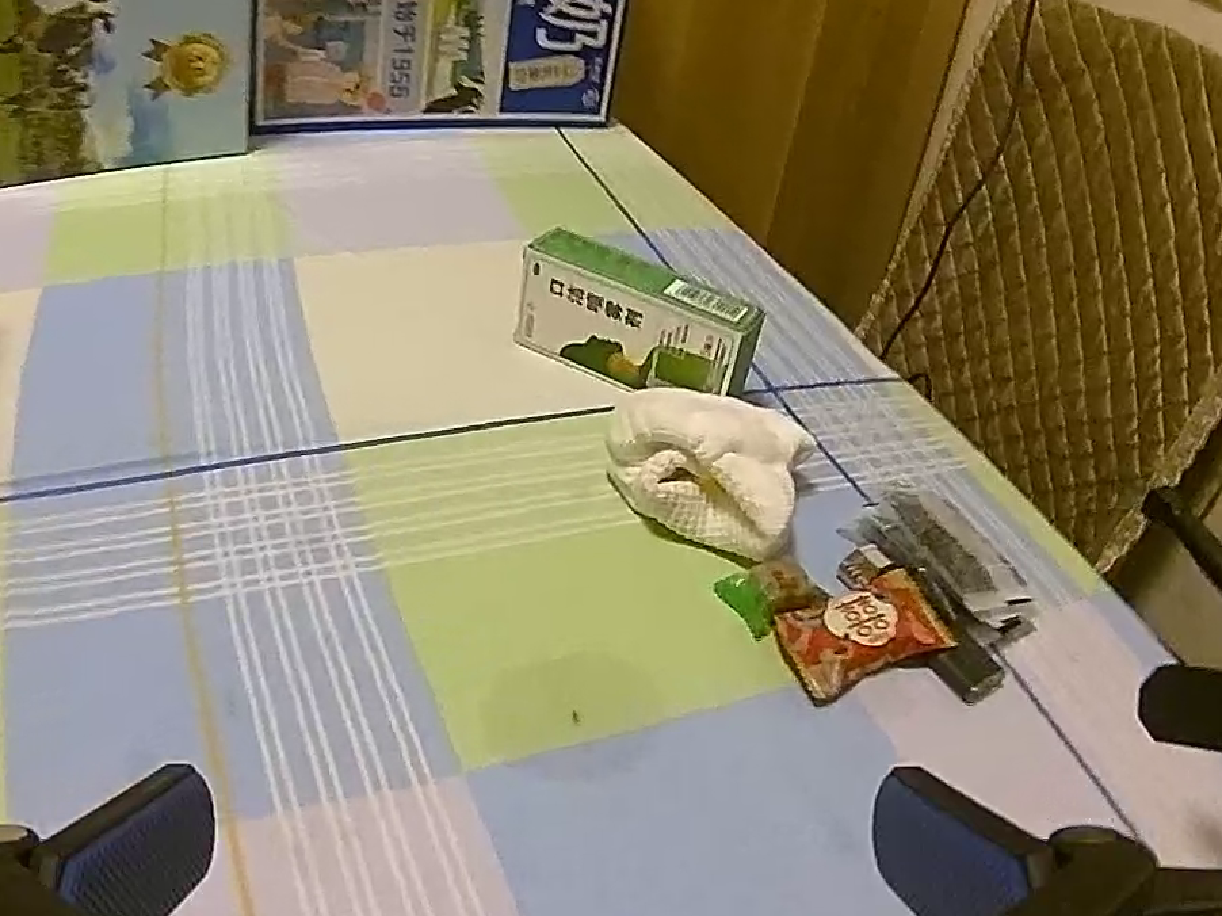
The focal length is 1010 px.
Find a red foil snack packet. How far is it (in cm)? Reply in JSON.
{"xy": [860, 629], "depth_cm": 36.8}
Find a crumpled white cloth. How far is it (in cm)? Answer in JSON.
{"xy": [709, 473], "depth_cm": 39.6}
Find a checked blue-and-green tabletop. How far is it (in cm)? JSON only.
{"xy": [356, 647], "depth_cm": 35.3}
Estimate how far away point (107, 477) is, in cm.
40.2
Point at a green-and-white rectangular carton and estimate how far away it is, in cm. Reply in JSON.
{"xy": [641, 331], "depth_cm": 47.1}
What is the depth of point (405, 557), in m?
0.391
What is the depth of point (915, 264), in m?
1.012
